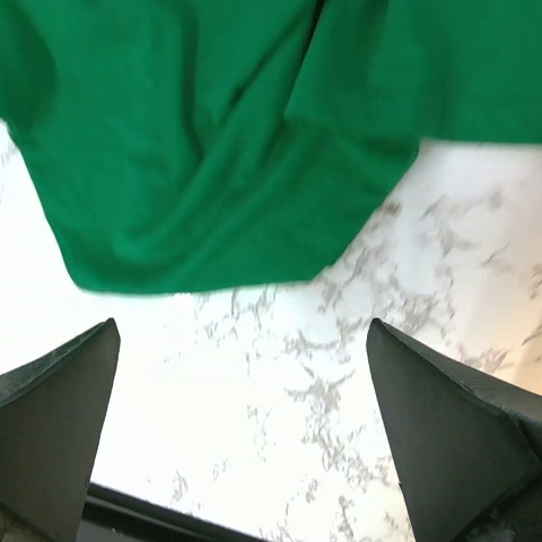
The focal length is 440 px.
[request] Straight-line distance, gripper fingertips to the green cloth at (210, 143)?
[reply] About 0.119 metres
